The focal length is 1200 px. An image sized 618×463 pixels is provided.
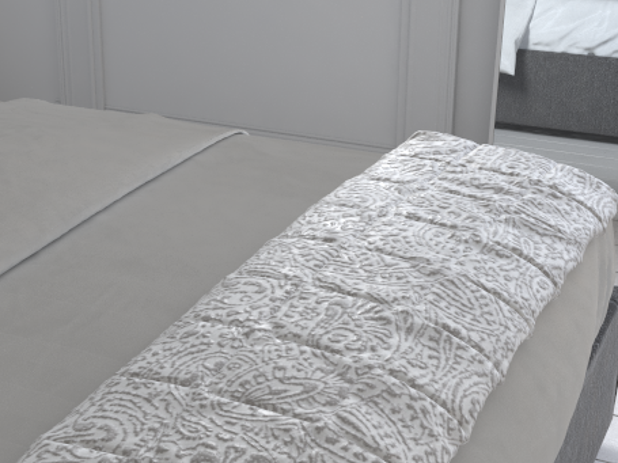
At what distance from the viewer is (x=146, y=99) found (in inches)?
161

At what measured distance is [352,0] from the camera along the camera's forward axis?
3.67 meters

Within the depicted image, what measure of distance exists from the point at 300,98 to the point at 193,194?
6.09 feet

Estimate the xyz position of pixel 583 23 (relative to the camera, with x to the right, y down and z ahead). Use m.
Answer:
(0.73, -0.56, 3.33)

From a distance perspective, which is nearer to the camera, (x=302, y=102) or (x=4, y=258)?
(x=4, y=258)

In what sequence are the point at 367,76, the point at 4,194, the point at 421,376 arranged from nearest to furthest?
the point at 421,376 → the point at 4,194 → the point at 367,76

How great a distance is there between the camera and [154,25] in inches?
157

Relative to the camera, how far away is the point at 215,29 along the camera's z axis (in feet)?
12.8

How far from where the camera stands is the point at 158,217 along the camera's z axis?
6.36 feet

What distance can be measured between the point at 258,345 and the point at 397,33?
2.36m

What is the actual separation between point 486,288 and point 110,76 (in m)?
2.71

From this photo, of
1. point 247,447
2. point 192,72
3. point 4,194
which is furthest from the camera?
point 192,72

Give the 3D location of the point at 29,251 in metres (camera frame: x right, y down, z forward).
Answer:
(-0.43, 0.03, 1.80)

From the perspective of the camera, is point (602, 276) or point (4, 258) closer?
point (4, 258)

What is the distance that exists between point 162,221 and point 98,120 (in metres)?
0.51

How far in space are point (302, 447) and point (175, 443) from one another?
5.1 inches

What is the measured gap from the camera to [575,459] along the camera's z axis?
6.73 feet

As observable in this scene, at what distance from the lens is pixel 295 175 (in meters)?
2.15

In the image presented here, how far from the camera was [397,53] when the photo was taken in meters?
3.68

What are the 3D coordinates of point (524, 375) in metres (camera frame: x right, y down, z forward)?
(0.27, 0.18, 1.61)

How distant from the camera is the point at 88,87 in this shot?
4.15 m

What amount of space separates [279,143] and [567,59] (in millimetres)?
1301
